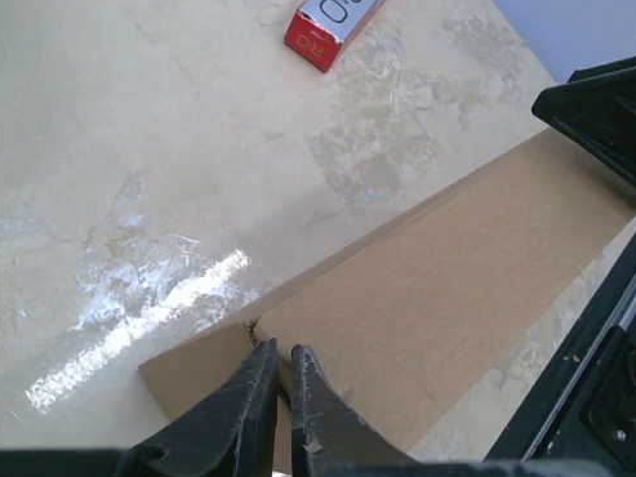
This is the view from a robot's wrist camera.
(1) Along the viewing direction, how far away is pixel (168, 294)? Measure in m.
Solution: 0.336 meters.
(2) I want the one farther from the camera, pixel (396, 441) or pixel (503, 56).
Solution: Pixel (503, 56).
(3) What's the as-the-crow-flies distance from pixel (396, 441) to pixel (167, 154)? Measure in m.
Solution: 0.291 meters.
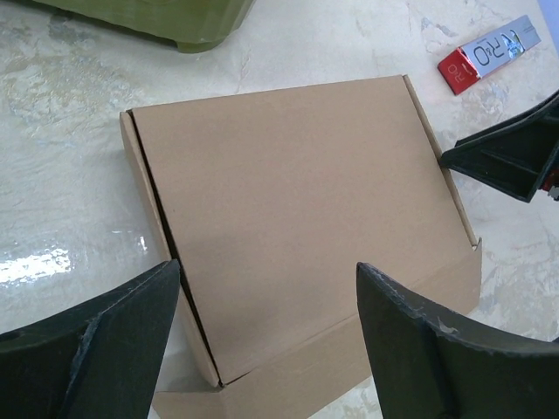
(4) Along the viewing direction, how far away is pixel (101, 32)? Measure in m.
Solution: 0.281 meters.
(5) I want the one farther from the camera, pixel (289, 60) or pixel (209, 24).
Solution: Pixel (289, 60).
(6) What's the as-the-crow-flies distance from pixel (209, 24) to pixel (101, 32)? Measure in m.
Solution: 0.093 meters.
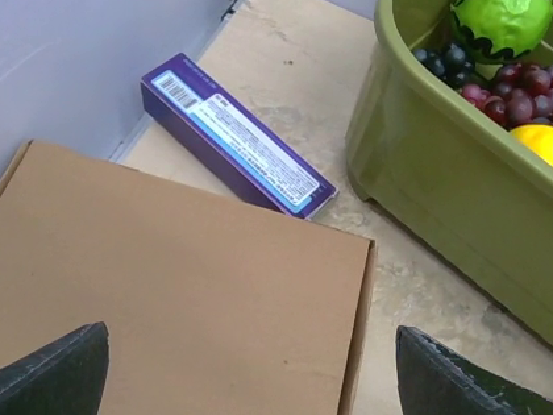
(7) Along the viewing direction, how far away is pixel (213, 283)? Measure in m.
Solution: 0.332 meters.
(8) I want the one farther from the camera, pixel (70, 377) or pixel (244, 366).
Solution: Pixel (244, 366).
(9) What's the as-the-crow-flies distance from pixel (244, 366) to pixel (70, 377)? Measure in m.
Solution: 0.201 meters.
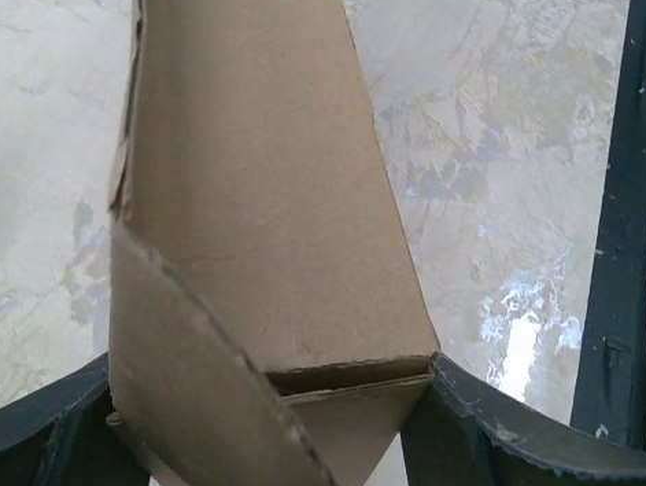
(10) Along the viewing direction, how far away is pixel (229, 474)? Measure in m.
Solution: 0.095 meters.
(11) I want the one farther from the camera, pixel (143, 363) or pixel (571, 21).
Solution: Pixel (571, 21).
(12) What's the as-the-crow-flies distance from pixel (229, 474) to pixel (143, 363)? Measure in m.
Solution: 0.026 meters.
